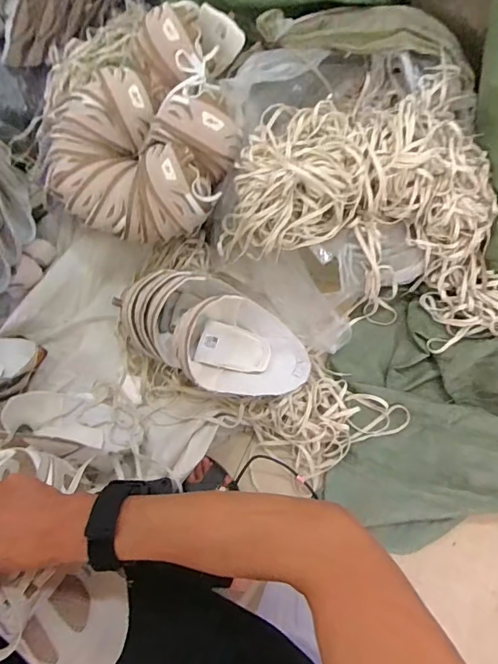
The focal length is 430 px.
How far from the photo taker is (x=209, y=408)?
2.617ft

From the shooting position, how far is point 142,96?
0.77 meters

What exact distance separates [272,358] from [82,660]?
1.688 feet

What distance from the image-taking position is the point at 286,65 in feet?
2.69

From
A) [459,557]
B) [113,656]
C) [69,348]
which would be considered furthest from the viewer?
[69,348]

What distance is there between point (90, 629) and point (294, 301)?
0.61m

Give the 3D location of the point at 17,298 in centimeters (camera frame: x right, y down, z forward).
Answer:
(-49.2, -7.1, 91.4)

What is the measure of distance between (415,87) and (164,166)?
0.50 m

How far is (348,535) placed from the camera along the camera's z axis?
264mm

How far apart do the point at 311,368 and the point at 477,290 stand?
0.34 metres

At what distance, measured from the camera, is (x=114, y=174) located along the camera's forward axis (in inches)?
30.65

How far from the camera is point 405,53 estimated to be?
81.7 cm

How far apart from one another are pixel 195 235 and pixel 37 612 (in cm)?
65.3

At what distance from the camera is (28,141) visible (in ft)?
3.33

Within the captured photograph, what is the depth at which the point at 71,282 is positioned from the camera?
0.89 m

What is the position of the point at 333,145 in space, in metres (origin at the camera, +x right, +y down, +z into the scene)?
(0.140, -0.308, 0.710)

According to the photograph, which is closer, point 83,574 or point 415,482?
point 83,574

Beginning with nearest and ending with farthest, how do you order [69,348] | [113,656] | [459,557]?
[113,656]
[459,557]
[69,348]

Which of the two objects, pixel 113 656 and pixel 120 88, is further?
pixel 120 88

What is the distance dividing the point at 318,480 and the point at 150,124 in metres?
0.71

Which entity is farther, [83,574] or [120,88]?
[120,88]

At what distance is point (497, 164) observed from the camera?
74.1 cm

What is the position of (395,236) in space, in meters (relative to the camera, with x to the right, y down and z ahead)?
(0.267, -0.175, 0.787)
